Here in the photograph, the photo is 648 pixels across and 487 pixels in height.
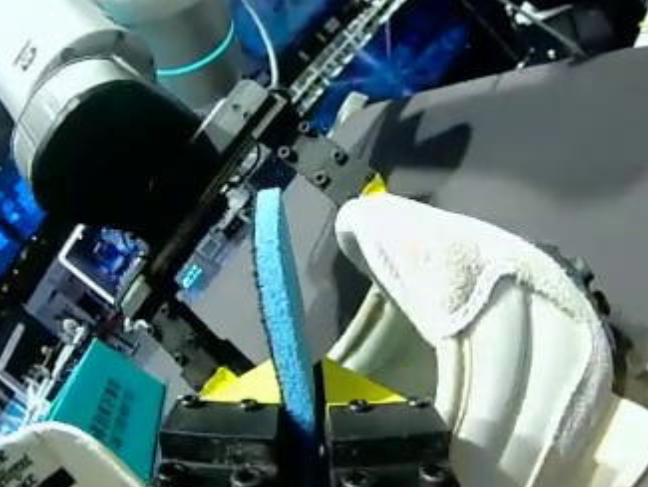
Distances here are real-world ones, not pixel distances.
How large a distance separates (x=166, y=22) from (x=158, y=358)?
28.48 inches

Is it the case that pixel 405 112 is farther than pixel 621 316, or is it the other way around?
pixel 405 112

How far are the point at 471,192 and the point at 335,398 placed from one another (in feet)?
0.815

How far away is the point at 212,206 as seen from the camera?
19.8cm

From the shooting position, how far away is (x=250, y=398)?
91 millimetres

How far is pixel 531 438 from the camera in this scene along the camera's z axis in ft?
0.280

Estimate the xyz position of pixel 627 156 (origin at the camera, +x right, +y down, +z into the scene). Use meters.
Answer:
(0.169, -0.044, 0.187)

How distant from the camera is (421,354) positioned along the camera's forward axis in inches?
5.60

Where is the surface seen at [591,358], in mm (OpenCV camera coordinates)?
(69, 32, 92)

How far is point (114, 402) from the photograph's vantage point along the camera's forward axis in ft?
1.648

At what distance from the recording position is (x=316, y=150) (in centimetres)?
18.0

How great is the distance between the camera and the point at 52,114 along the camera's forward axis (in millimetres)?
124

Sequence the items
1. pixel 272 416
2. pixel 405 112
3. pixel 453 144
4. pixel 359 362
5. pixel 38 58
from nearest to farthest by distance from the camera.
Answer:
pixel 272 416 → pixel 359 362 → pixel 38 58 → pixel 453 144 → pixel 405 112

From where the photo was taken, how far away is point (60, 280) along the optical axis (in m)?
5.080

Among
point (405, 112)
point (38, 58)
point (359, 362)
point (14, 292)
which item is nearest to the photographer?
point (359, 362)

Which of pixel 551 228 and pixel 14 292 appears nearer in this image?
pixel 551 228

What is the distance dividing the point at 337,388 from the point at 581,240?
16.1 centimetres

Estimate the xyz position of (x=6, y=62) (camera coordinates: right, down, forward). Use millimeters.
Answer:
(-199, -107, 190)

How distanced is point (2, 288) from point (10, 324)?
526 mm

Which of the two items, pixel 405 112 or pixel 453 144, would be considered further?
pixel 405 112

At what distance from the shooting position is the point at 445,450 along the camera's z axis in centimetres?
7.6

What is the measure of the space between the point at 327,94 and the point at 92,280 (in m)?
4.690

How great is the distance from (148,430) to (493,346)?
21.90 inches
